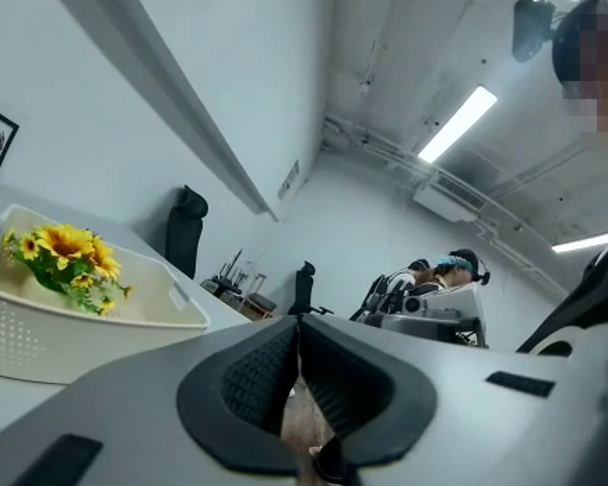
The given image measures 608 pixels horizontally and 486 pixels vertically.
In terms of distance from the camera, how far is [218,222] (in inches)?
72.83

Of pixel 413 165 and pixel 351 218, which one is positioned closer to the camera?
pixel 413 165

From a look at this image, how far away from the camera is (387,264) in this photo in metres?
3.161

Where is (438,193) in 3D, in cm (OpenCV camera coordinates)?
(188.7, -65.8, 263.3)

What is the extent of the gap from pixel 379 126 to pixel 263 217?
2.043 metres

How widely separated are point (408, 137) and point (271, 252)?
2.586 metres

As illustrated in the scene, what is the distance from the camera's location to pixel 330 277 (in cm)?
317.0

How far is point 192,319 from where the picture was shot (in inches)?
14.54

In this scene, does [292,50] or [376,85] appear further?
[376,85]

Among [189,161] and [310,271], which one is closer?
[189,161]

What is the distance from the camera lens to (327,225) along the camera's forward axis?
10.720ft

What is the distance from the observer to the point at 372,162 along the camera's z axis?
335.3 cm

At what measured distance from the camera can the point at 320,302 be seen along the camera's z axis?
3134mm

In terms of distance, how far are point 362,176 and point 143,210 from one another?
314.7cm

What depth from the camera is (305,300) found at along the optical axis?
2.900 m

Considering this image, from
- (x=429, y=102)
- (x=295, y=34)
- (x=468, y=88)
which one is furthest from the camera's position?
(x=429, y=102)

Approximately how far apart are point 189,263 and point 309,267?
194.0 centimetres

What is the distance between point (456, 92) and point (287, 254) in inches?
117.69

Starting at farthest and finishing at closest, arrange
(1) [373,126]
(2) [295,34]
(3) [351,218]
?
(3) [351,218], (1) [373,126], (2) [295,34]

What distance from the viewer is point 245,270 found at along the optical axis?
2.946m

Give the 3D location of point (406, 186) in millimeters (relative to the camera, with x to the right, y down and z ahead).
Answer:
(1726, -925, 3282)

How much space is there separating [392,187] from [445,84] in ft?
6.094

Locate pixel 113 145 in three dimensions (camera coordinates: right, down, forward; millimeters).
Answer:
(-786, -379, 631)
